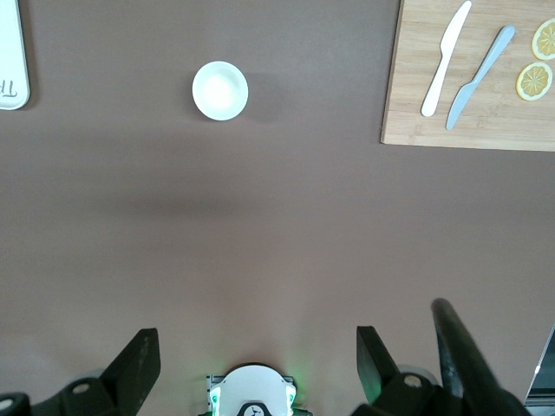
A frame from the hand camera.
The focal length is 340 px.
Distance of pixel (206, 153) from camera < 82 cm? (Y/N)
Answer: Y.
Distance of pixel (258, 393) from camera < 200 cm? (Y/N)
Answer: Y.
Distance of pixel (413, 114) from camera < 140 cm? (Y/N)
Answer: Y.
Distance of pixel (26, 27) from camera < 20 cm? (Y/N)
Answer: N.
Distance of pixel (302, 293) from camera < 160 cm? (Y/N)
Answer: Y.
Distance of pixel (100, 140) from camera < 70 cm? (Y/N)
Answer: Y.
